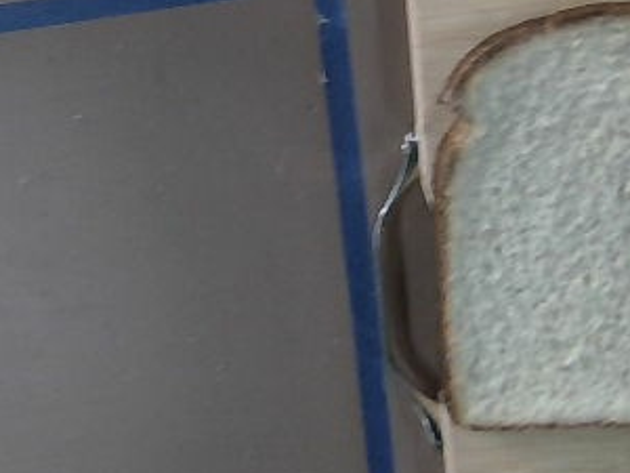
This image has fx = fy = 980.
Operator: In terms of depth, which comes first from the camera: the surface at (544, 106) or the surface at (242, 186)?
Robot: the surface at (544, 106)
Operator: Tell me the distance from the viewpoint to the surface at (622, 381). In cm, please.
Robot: approx. 31.9cm
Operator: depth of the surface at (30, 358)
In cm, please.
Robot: approx. 37.3cm
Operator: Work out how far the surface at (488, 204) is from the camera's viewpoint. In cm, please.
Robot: approx. 30.8cm
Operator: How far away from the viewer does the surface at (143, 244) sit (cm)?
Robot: approx. 35.3cm
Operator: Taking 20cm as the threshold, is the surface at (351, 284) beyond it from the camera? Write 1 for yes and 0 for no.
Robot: 1
